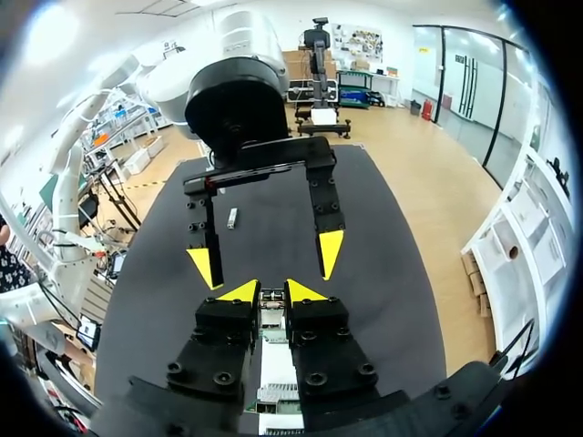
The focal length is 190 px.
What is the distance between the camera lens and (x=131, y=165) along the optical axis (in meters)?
2.26

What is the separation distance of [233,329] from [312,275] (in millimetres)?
262

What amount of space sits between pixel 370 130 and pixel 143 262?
284.6 cm

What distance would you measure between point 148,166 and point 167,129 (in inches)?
68.80

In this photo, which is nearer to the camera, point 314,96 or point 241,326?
point 241,326

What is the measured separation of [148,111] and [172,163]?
2.43 metres

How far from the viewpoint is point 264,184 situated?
498 millimetres

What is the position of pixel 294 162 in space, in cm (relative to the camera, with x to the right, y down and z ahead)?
(1.2, -3.9, 14.9)

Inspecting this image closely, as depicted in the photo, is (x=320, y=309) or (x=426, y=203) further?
(x=426, y=203)

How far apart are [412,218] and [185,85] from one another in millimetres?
1598

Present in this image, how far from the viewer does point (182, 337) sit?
24.5 cm

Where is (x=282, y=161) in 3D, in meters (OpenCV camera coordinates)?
(0.003, -0.040, 0.149)

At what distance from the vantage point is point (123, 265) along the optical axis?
0.35 m

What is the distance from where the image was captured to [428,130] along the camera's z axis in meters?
2.38

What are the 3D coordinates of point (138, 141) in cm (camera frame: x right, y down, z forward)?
(-323.4, -163.3, 335.3)

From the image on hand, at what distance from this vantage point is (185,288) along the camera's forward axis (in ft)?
1.03

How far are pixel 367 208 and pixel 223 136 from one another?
0.36m

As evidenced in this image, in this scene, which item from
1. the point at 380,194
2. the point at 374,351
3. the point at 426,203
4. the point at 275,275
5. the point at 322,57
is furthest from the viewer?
the point at 322,57

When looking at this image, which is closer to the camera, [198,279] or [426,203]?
[198,279]

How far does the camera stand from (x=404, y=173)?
163.8 centimetres

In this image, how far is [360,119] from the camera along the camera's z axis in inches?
102.98

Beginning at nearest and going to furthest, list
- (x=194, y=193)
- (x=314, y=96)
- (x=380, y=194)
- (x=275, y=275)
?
1. (x=194, y=193)
2. (x=275, y=275)
3. (x=380, y=194)
4. (x=314, y=96)

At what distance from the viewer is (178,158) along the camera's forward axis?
238.2cm
